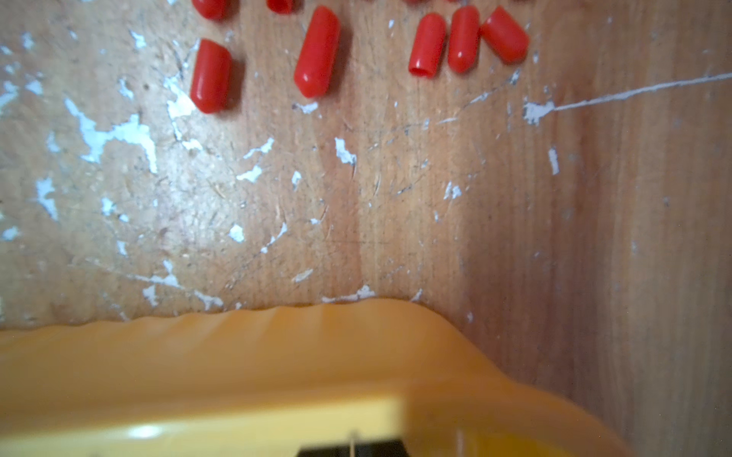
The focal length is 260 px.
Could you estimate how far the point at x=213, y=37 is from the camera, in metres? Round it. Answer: approx. 0.09 metres
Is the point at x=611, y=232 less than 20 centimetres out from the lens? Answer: yes
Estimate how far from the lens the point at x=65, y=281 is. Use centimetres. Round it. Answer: approx. 10 centimetres
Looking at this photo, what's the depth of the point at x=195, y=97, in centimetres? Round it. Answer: approx. 8 centimetres
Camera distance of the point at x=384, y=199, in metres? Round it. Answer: approx. 0.10 metres
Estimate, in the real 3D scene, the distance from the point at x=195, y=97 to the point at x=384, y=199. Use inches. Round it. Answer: approx. 3 inches
